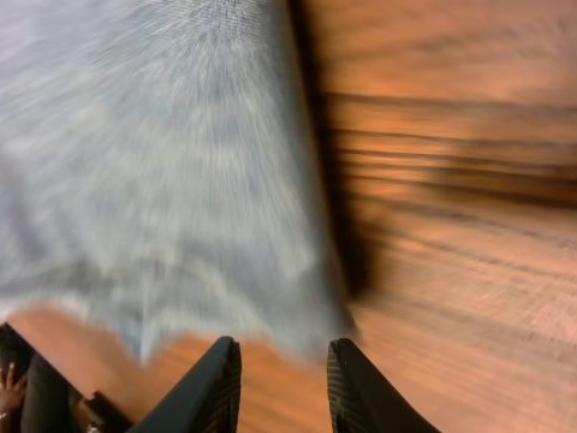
[request] Depth estimate for the spot at <474, 292>, please. Reply in plain English.
[reply] About 0.116 m from the camera.
[request] Let me check the distance from the spot at <309, 226> to the spot at <474, 292>. Reply in plain English.
[reply] Somewhere around 0.055 m.
[request] Next: depth of the spot at <227, 253> minus depth of the spot at <436, 331>. Reply in plain English.
[reply] 0.035 m, approximately.
[request] Depth reading at the spot at <495, 312>? Reply in plain English.
[reply] 0.114 m.
[request] Okay, the spot at <441, 327> versus the spot at <373, 351>: which one's closer to the camera? Reply in plain English.
[reply] Closer: the spot at <441, 327>
[request] What's the range from the camera to the spot at <309, 226>? Reply in plain English.
[reply] It's roughly 0.134 m from the lens.
